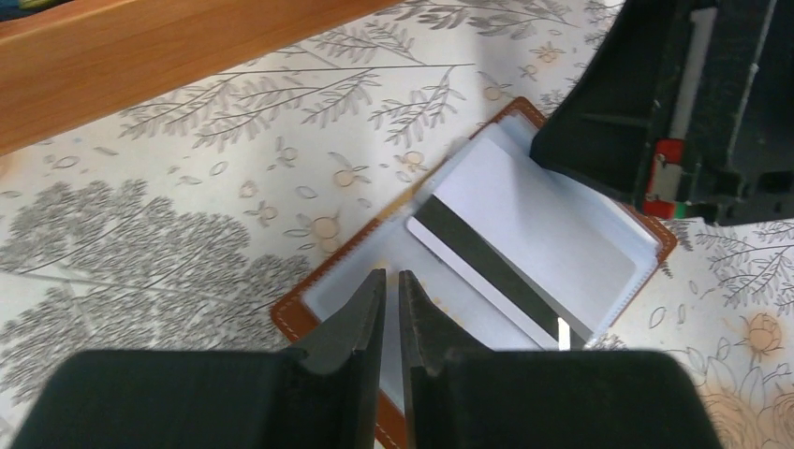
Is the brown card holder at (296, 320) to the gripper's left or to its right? Left
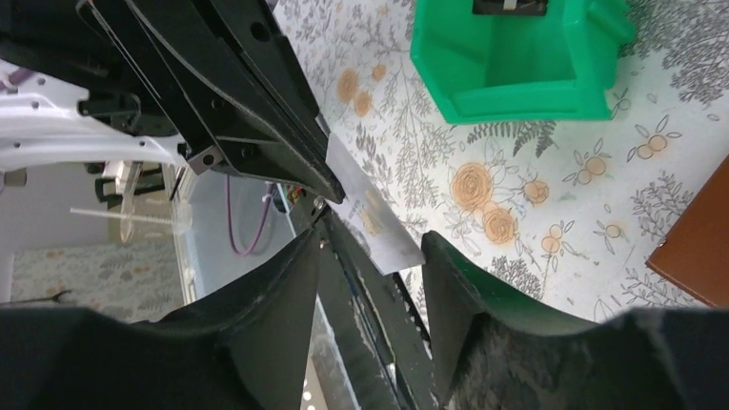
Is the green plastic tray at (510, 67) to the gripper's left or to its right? Right
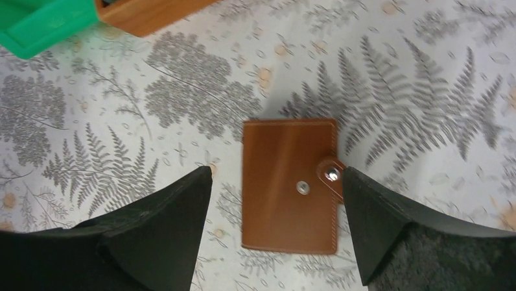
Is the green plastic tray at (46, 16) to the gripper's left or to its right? Left
